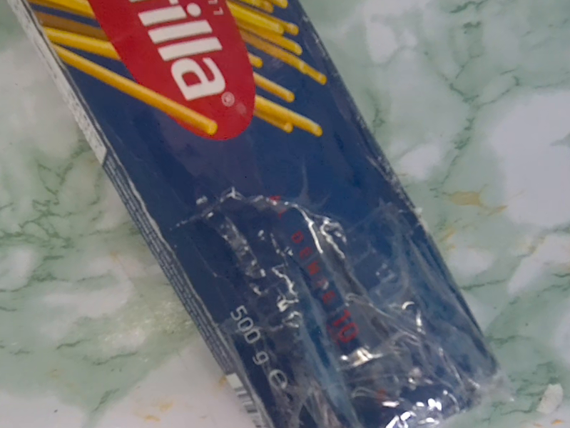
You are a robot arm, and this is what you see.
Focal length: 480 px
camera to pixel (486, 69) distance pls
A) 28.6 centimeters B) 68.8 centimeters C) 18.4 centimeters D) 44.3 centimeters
C
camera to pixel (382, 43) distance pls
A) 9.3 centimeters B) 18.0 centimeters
B
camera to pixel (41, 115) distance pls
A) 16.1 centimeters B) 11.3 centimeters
A
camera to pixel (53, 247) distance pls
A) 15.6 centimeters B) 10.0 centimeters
A
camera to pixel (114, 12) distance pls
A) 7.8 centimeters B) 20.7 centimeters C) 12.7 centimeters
C
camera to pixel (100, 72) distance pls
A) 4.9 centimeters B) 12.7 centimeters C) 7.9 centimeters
B
